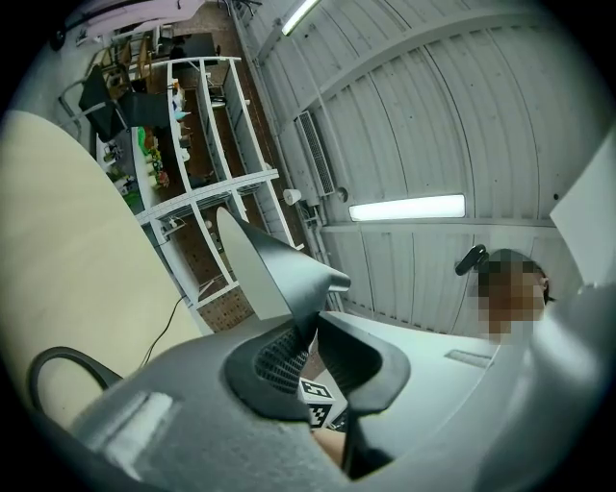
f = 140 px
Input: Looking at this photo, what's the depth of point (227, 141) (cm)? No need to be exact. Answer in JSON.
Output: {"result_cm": 168}
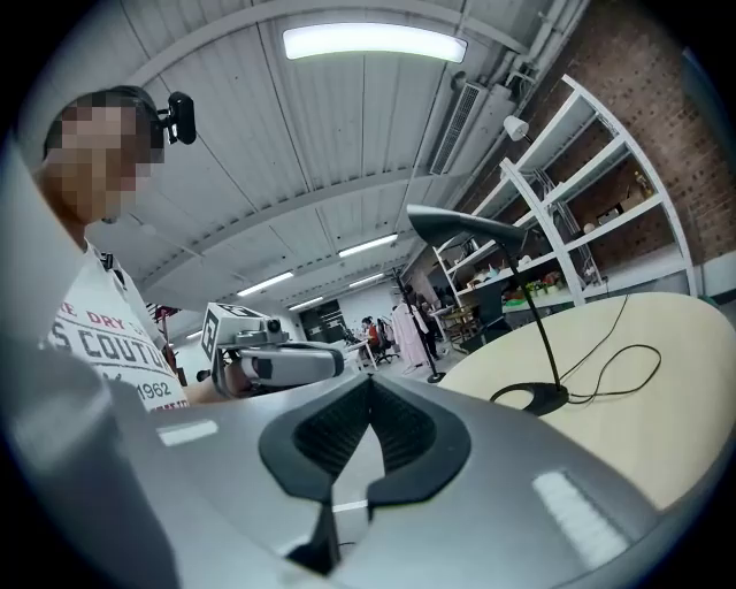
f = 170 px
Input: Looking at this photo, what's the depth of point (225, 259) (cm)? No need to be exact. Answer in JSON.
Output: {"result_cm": 244}
